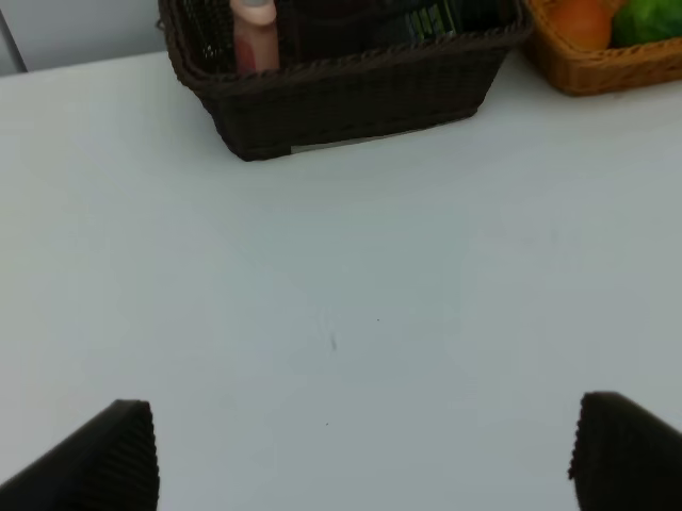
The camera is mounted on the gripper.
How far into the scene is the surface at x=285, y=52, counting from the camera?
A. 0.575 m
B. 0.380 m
A
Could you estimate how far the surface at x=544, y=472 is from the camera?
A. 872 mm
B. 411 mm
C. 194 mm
B
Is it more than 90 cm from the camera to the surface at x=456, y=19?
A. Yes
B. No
B
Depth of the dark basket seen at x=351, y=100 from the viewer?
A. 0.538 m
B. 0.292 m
A
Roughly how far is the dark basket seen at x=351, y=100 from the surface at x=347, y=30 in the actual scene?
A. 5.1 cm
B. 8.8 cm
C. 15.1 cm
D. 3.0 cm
B
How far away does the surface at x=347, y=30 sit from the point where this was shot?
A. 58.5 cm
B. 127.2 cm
A
